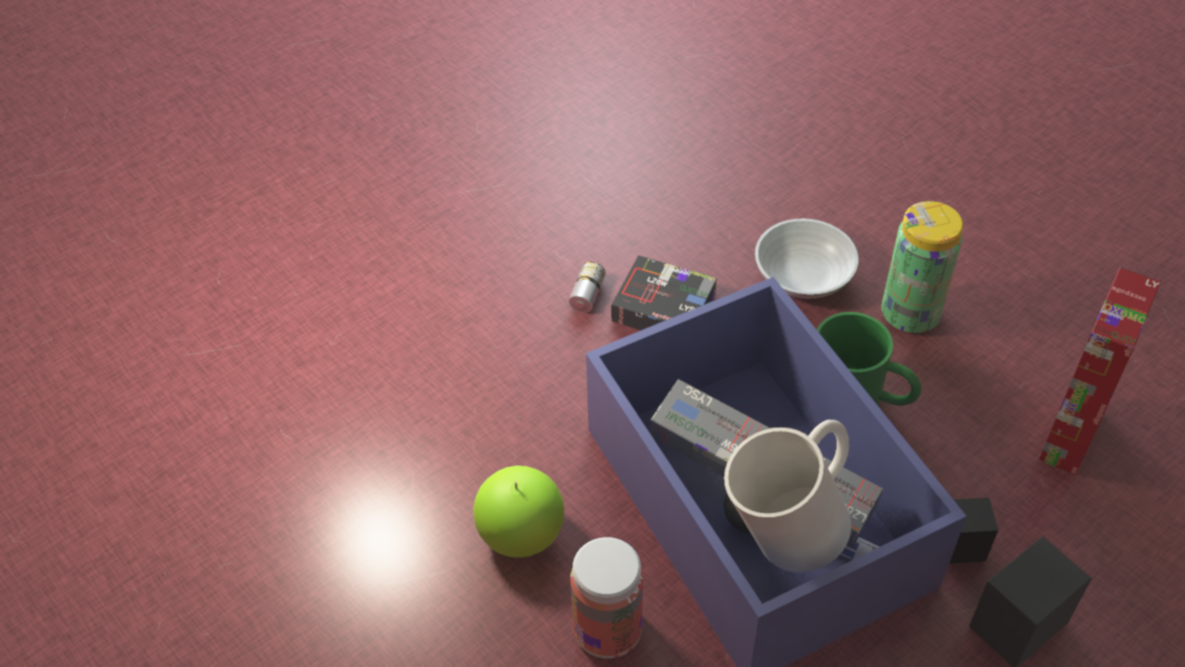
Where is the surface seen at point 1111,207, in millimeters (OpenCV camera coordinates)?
(576, -140, 1514)

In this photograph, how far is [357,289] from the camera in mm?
1456

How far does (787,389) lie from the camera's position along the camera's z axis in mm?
1343

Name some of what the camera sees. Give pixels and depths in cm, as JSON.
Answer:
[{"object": "jar", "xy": [607, 597], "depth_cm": 109.6}, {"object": "box", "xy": [1029, 601], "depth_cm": 111.8}]

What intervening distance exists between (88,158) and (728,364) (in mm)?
798

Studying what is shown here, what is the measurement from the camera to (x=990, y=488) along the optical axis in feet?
4.21

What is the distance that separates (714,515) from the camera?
49.83 inches

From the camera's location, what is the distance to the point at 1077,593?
3.707 ft

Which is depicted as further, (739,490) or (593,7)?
(593,7)

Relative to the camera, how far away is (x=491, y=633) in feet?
3.92

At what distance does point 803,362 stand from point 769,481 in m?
0.17

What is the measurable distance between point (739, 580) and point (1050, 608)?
259 mm

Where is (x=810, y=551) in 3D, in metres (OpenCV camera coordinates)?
(0.177, 0.177, 1.106)

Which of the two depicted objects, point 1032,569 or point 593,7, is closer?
point 1032,569

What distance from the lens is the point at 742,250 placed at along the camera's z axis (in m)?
1.48

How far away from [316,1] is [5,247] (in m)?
0.52

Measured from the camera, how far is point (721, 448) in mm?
1204

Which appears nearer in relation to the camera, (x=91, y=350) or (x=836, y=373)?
(x=836, y=373)
